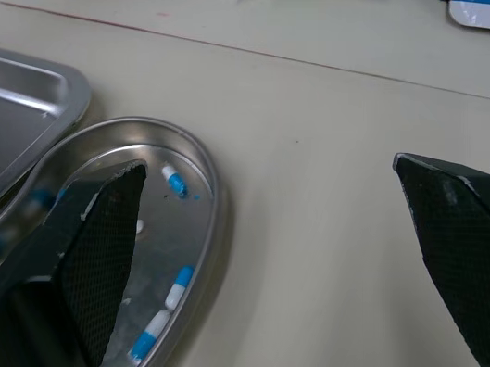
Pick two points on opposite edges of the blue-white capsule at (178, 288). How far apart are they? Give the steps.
Real size ≈ 2.0 cm
Endpoints: (168, 308), (189, 267)
Size in the image = √((189 - 168)² + (308 - 267)²) = 46 px
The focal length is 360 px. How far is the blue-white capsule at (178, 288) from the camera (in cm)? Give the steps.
Distance from the camera = focal length × real size / size in the image = 360 × 2.0 / 46 = 15.7 cm
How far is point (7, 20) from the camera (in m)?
0.352
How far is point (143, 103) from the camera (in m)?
0.255
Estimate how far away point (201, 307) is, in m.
0.159
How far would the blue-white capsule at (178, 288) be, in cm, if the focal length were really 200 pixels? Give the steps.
Distance from the camera = focal length × real size / size in the image = 200 × 2.0 / 46 = 8.7 cm
